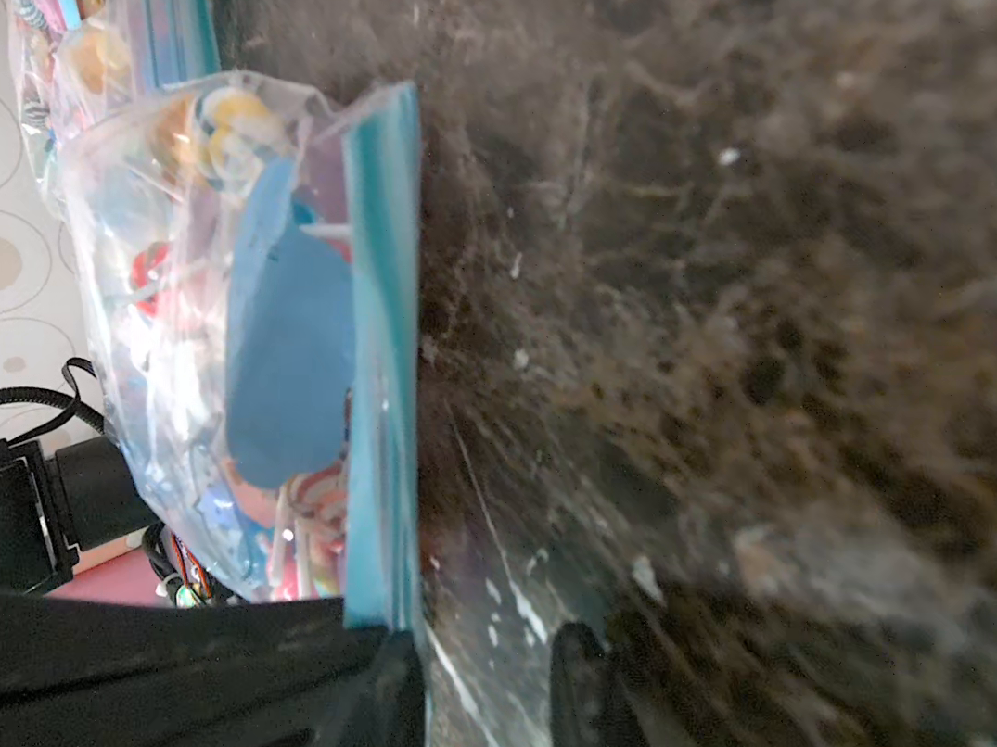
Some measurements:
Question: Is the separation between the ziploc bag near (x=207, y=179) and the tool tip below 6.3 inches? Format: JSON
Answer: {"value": true}

